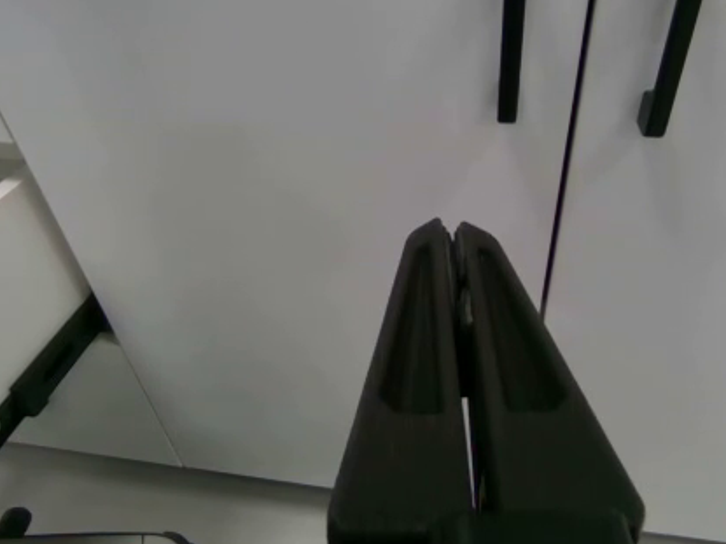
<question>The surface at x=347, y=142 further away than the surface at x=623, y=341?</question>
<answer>no</answer>
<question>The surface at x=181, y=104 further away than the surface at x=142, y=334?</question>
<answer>no</answer>
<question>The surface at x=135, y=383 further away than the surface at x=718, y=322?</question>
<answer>yes</answer>
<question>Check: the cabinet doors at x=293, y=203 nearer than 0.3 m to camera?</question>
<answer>no</answer>
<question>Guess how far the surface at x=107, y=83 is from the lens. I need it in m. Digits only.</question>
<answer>0.373</answer>
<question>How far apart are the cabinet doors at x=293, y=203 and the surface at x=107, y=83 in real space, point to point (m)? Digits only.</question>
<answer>0.137</answer>
